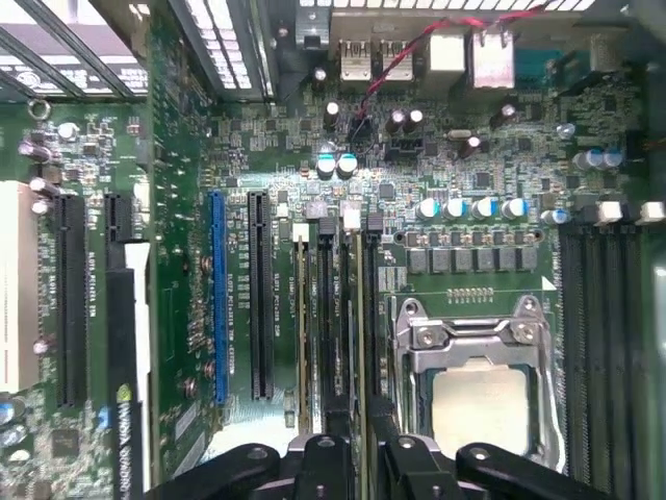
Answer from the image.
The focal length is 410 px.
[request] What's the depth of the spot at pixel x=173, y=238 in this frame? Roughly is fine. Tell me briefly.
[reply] 0.13 metres from the camera.
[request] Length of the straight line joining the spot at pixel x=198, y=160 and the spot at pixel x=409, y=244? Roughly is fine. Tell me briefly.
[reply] Around 0.10 metres, point to point.
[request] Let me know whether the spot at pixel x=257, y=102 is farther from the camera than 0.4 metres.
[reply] no
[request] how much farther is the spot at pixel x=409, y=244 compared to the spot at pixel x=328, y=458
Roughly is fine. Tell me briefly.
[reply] 0.10 metres more distance.
